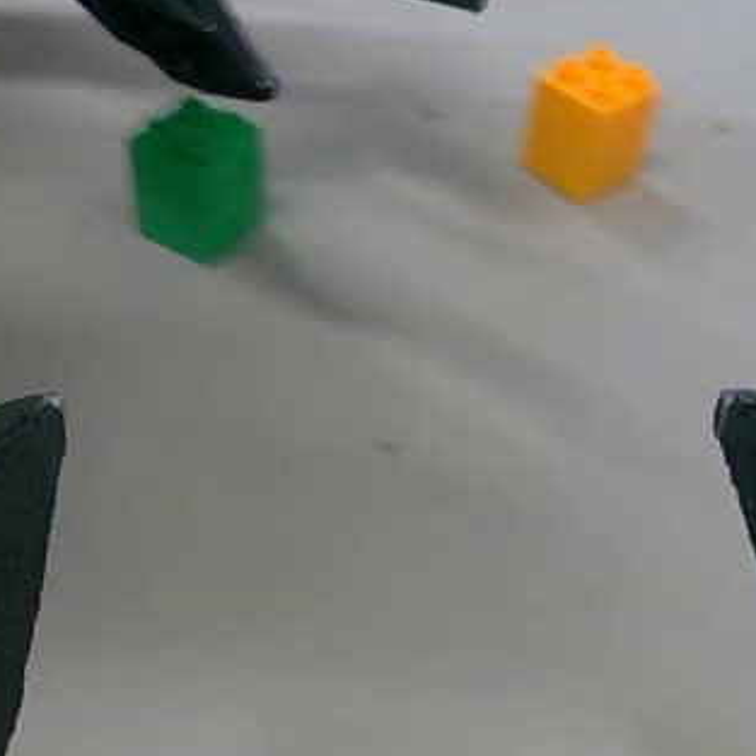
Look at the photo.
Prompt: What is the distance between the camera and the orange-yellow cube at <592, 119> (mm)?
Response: 306

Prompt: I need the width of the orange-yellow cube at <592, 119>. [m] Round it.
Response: 0.04

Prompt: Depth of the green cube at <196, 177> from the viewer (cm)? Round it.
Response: 27

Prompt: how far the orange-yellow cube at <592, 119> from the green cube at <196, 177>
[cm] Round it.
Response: 13

